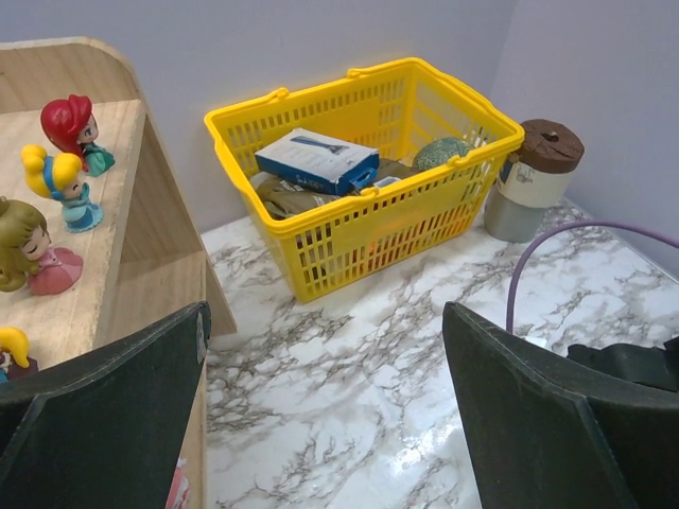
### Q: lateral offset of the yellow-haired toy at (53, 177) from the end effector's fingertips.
left: 16.3 cm

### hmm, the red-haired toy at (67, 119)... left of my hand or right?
left

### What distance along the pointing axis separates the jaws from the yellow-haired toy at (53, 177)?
around 11.1 cm

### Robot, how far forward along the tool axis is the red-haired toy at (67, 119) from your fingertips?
around 17.1 cm

